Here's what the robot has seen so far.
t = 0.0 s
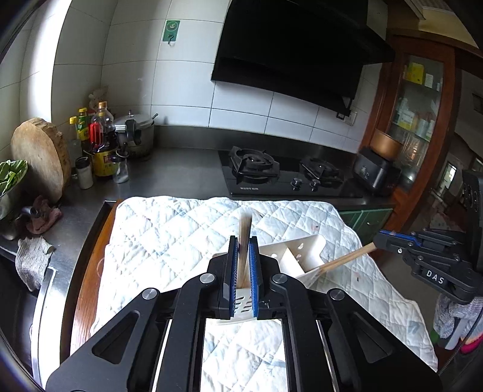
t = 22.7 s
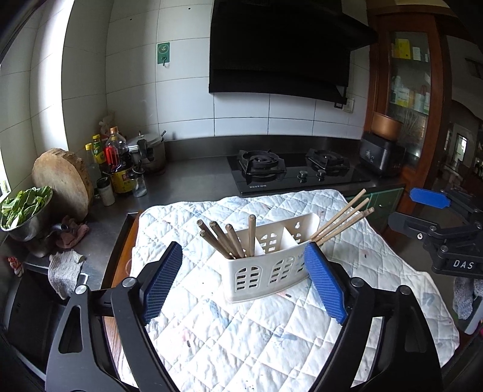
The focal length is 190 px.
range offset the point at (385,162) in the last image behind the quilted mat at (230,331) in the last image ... 60.1 cm
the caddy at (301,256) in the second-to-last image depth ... 31.8 cm
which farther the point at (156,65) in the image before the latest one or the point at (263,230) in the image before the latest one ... The point at (156,65) in the image before the latest one
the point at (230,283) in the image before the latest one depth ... 7.4 cm
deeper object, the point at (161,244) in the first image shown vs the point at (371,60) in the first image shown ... The point at (371,60) in the first image shown
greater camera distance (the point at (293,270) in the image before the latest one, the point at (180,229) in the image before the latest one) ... The point at (180,229) in the image before the latest one
